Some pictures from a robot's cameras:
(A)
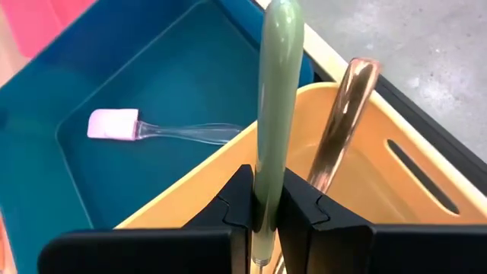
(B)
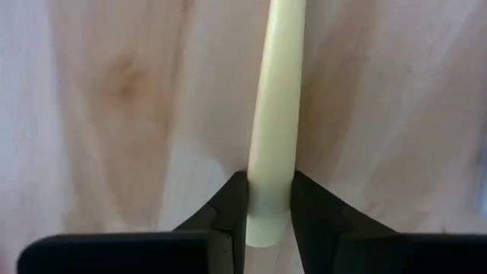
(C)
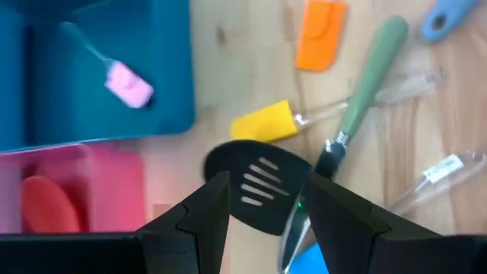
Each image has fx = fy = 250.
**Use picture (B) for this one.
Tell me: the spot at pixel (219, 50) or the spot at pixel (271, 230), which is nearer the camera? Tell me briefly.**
That's the spot at pixel (219, 50).

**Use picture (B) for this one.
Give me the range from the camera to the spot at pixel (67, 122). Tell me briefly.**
That's 0.082 m.

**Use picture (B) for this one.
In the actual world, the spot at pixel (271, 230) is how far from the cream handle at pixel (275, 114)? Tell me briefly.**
Roughly 0.051 m.

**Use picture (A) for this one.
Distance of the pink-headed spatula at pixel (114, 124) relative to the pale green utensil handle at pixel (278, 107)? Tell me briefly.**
They're about 0.231 m apart.

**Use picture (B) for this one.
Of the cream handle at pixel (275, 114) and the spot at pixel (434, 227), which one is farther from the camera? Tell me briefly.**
The spot at pixel (434, 227) is farther.

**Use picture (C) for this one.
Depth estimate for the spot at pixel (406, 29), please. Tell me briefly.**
Depth: 0.187 m.

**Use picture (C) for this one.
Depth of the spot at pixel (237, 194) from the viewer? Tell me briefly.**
0.207 m, roughly.

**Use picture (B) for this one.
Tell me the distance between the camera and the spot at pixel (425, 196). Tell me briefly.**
About 0.100 m from the camera.

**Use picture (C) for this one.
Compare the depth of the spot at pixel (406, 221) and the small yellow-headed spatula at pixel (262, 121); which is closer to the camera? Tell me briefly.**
the spot at pixel (406, 221)

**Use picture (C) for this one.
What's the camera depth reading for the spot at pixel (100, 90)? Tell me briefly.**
Estimated at 0.289 m.

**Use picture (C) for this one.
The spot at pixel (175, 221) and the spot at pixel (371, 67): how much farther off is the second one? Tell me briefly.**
By about 0.129 m.

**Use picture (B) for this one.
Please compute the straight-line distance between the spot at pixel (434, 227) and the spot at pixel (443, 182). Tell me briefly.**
Somewhere around 0.027 m.

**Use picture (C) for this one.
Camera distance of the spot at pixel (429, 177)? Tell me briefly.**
About 0.184 m from the camera.

